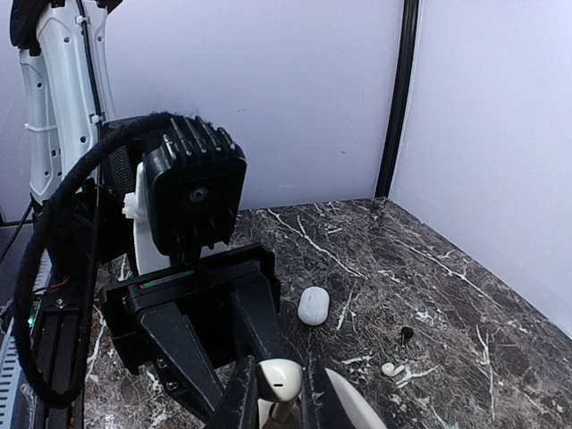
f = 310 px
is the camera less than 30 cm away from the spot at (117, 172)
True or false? True
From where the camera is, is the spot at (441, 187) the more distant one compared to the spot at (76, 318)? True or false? True
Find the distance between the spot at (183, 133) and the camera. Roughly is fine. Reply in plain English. The camera sees the spot at (183, 133) at a depth of 10 cm.
